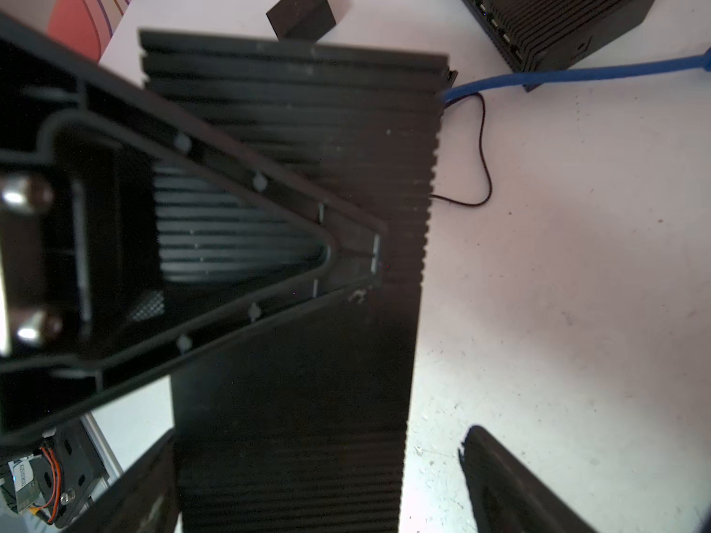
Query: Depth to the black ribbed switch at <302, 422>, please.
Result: It's roughly 8.1 cm from the lens.
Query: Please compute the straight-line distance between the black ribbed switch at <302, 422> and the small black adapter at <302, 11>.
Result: Best guess: 29.1 cm.
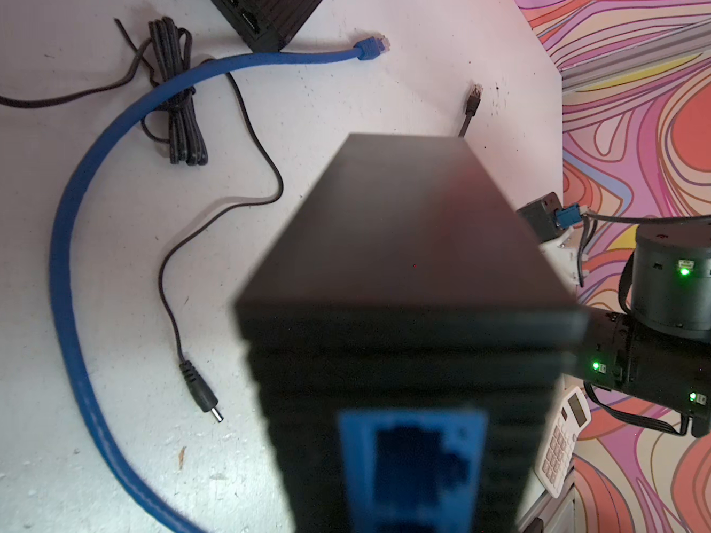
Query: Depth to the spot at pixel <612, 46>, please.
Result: It's roughly 61.3 cm from the lens.
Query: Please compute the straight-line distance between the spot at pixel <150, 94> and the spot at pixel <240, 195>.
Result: Best guess: 6.0 cm.
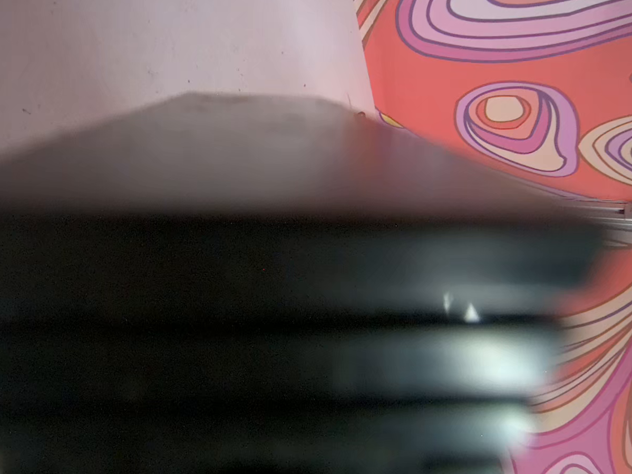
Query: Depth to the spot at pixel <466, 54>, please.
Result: It's roughly 53.6 cm from the lens.
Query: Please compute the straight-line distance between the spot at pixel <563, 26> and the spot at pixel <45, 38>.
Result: Best guess: 55.8 cm.
